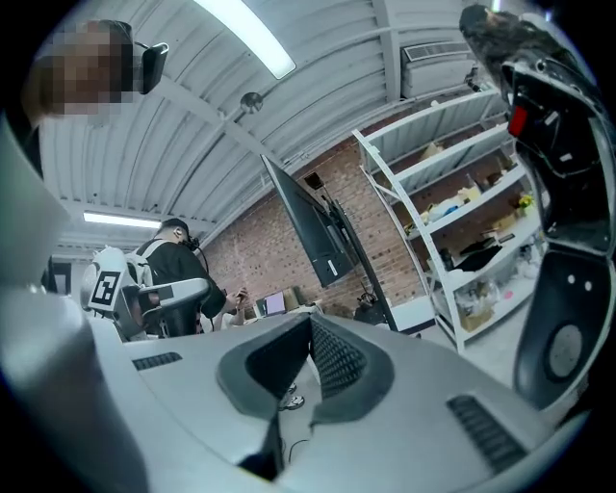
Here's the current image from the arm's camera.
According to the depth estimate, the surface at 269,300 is 1.74 m from the camera.
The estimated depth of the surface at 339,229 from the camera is 1.02 m.
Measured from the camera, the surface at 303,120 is 1.59 m away.
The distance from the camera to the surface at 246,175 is 2.15 m.
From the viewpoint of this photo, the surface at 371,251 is 1.55 m away.
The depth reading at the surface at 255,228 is 2.30 m.
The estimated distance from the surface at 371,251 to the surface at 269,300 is 1.37 m.
